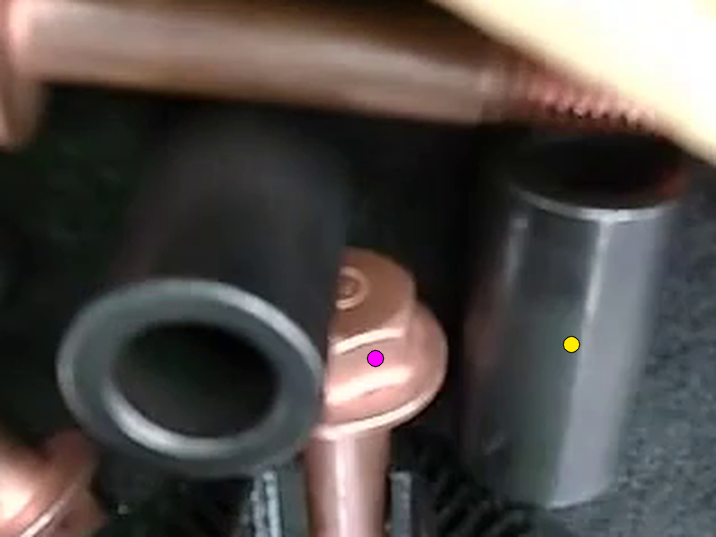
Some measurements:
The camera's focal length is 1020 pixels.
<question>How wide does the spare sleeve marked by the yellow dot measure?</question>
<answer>Roughly 1.8 cm.</answer>
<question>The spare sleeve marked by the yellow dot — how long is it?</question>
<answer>around 3.8 cm</answer>
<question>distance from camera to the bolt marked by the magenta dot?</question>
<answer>I'd estimate 10.0 cm.</answer>
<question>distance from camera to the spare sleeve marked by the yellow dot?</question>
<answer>Looks like 9.9 cm.</answer>
